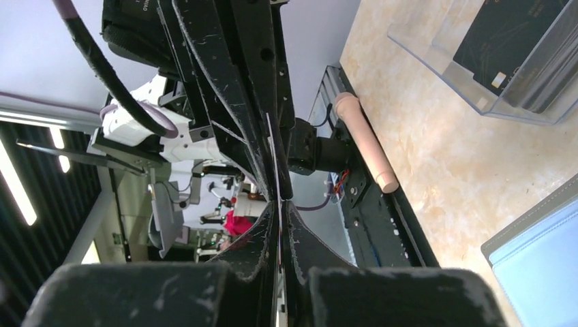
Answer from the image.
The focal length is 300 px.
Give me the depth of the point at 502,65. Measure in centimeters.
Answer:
It's about 25.0 centimeters away.
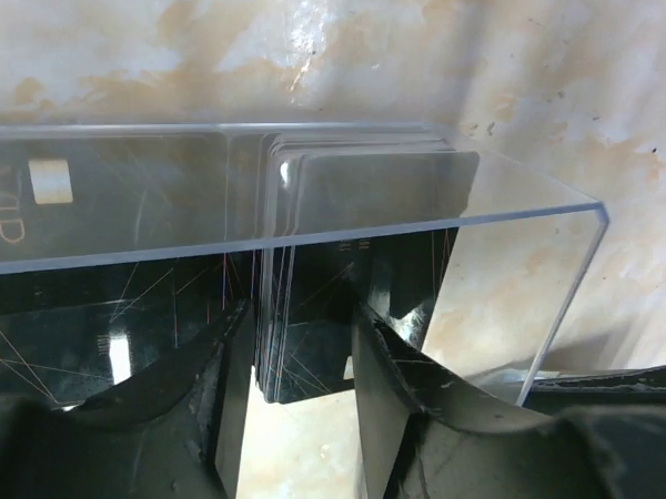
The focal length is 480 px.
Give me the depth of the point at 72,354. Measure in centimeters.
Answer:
It's about 13.5 centimeters away.
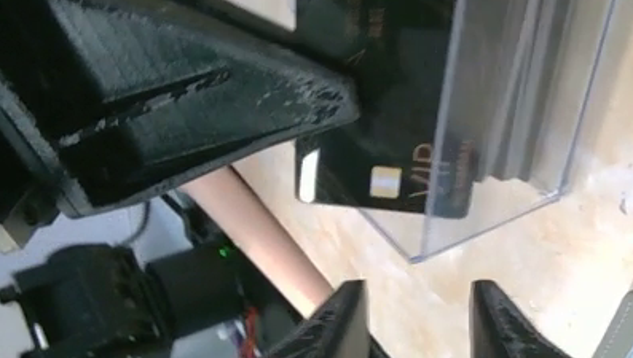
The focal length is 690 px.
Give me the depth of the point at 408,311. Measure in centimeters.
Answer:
It's about 34.5 centimeters away.
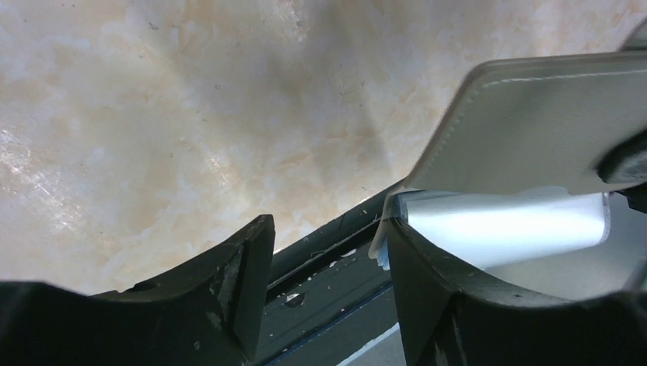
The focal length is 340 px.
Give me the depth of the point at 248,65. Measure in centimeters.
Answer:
It's about 21.4 centimeters away.
